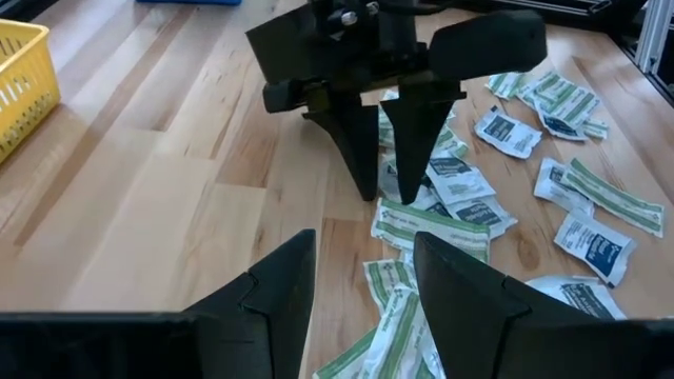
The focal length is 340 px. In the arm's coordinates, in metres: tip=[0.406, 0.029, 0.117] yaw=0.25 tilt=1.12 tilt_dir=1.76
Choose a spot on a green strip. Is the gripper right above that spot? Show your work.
Green strip: pixel (359, 348)
Going straight down, the gripper lands at: (334, 363)
Offset right in the picture ≈ 0.013 m
Offset up in the picture ≈ 0.008 m
Picture right, in the arm's axes = (cos(yaw), sin(yaw)) = (cos(0.25), sin(0.25)) = (0.969, 0.247)
Picture up, in the arm's axes = (-sin(yaw), cos(yaw)) = (-0.247, 0.969)
Move = offset right × picture right + offset up × picture up = 0.013 × (0.969, 0.247) + 0.008 × (-0.247, 0.969) = (0.011, 0.011) m
Target = tip + move = (0.406, 0.029) + (0.011, 0.011) = (0.417, 0.040) m
Length of the move = √(0.011² + 0.011²) = 0.016 m
Lined up (within 0.02 m)? 0.016 < 0.02, so yes
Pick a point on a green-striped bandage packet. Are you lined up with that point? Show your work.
Green-striped bandage packet: pixel (401, 220)
Going straight down, the gripper lands at: (334, 363)
Offset right in the picture ≈ 0.047 m
Offset up in the picture ≈ 0.096 m
Picture right, in the arm's axes = (cos(yaw), sin(yaw)) = (cos(0.25), sin(0.25)) = (0.969, 0.247)
Picture up, in the arm's axes = (-sin(yaw), cos(yaw)) = (-0.247, 0.969)
Move = offset right × picture right + offset up × picture up = 0.047 × (0.969, 0.247) + 0.096 × (-0.247, 0.969) = (0.022, 0.105) m
Target = tip + move = (0.406, 0.029) + (0.022, 0.105) = (0.428, 0.134) m
Length of the move = √(0.022² + 0.105²) = 0.107 m
Lined up (within 0.02 m)? 0.107 ≥ 0.02, so no
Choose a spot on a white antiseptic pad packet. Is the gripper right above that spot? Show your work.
White antiseptic pad packet: pixel (588, 240)
Going straight down, the gripper lands at: (334, 363)
Offset right in the picture ≈ 0.195 m
Offset up in the picture ≈ 0.093 m
Picture right, in the arm's axes = (cos(yaw), sin(yaw)) = (cos(0.25), sin(0.25)) = (0.969, 0.247)
Picture up, in the arm's axes = (-sin(yaw), cos(yaw)) = (-0.247, 0.969)
Move = offset right × picture right + offset up × picture up = 0.195 × (0.969, 0.247) + 0.093 × (-0.247, 0.969) = (0.166, 0.138) m
Target = tip + move = (0.406, 0.029) + (0.166, 0.138) = (0.572, 0.167) m
Length of the move = √(0.166² + 0.138²) = 0.216 m
Lined up (within 0.02 m)? 0.216 ≥ 0.02, so no
